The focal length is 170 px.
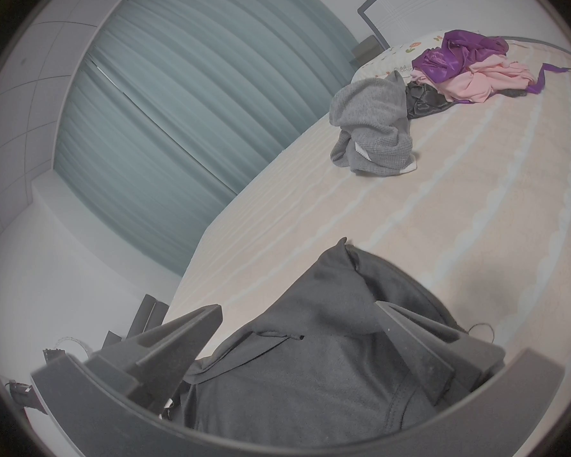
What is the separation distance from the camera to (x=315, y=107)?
1135 millimetres

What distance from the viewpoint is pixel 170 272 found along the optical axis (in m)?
2.135

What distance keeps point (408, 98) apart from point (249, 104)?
1.230 metres

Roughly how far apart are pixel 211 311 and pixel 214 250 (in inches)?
25.69

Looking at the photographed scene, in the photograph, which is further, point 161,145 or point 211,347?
point 161,145

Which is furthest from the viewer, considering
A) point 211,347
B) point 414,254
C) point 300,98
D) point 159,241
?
point 159,241

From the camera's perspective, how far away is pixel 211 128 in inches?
46.16

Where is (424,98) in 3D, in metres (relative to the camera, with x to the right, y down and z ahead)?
(0.276, -0.260, 0.208)

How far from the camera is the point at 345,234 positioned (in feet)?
0.699

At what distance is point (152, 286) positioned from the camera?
5.874 ft

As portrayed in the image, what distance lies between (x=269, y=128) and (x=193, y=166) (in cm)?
75.3

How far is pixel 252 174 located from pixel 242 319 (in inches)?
53.27

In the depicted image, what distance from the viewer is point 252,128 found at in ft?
3.960

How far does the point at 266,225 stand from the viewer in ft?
1.396

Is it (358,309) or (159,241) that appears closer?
(358,309)

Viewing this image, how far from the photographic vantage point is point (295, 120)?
1.190 meters

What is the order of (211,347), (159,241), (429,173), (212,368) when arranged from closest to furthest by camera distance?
(429,173) < (212,368) < (211,347) < (159,241)

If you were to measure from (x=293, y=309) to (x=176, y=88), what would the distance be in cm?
169.1

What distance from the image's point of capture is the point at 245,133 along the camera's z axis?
122.7 centimetres

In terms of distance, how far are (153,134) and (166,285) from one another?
1.893m

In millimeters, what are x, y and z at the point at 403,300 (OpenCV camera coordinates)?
(97, 60, 112)

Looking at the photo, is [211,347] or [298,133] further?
[298,133]

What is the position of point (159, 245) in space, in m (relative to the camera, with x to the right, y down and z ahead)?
(-1.601, 0.215, 1.813)
